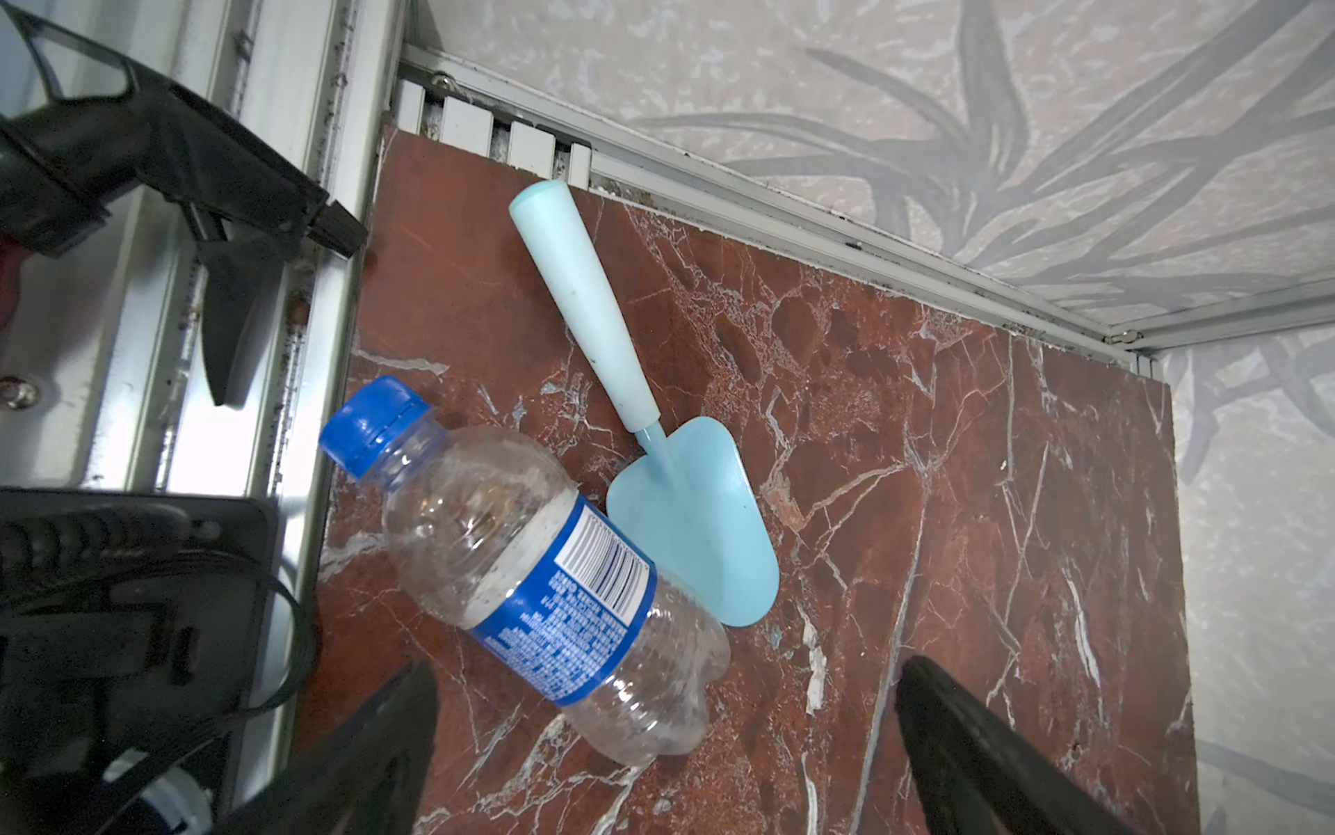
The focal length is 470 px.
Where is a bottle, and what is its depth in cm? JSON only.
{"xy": [512, 561], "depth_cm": 14.2}
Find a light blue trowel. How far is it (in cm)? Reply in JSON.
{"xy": [683, 509], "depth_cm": 22.5}
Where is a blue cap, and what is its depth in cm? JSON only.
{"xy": [386, 407], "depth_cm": 14.2}
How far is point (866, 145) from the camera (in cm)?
29.6
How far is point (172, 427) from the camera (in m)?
0.158
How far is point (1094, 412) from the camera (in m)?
0.409
